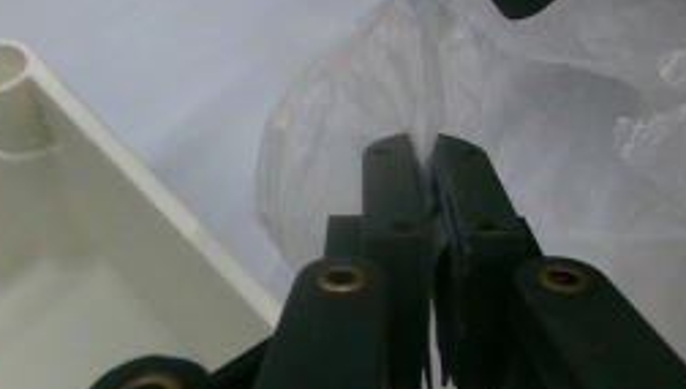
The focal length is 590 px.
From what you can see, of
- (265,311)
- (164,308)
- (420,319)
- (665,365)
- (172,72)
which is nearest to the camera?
(665,365)

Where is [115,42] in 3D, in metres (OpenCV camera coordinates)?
(-0.102, -0.069, 0.263)

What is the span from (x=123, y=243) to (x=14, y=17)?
162 millimetres

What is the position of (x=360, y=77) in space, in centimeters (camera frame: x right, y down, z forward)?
(0.4, -2.6, 13.0)

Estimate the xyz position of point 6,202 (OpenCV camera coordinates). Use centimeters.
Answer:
(-9.9, 0.2, 17.6)

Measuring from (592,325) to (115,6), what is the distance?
0.891 ft

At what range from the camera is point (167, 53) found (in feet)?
0.86

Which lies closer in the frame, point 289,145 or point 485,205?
point 485,205

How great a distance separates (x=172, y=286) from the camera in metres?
0.15

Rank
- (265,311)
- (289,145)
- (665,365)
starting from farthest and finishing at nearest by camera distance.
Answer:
(289,145) → (265,311) → (665,365)

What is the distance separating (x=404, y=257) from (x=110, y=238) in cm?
12.3

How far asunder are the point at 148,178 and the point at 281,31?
0.16 m

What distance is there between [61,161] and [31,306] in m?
0.06

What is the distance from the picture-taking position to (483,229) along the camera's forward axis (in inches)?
3.16

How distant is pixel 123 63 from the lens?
257 millimetres

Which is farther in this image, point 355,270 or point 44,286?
point 44,286

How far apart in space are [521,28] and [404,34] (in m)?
0.11

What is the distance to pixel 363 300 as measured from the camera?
0.07 m

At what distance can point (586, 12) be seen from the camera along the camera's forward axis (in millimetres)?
218

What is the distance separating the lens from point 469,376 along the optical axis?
0.08m

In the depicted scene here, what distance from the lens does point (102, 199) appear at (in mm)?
159

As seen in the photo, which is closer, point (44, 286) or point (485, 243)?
point (485, 243)

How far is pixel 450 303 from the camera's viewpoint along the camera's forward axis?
83 mm
